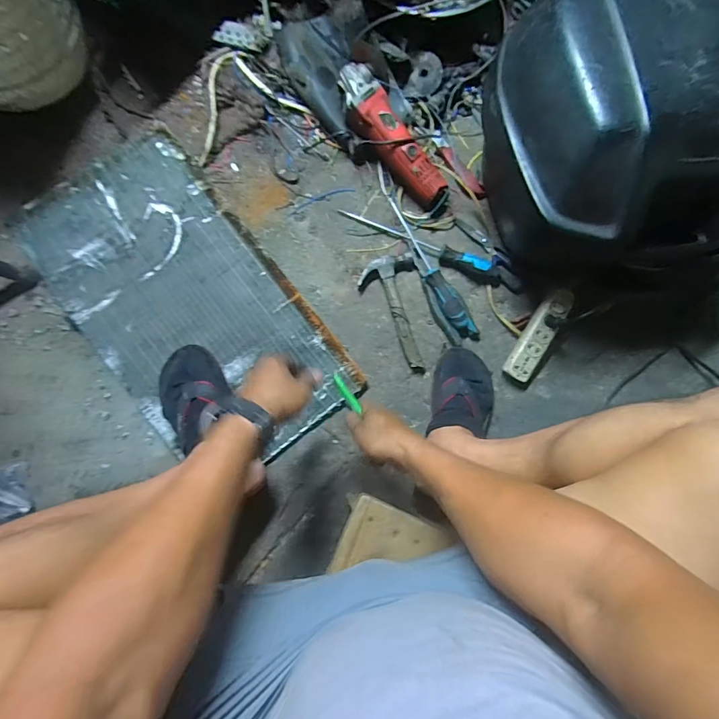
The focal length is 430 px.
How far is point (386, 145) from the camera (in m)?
0.733
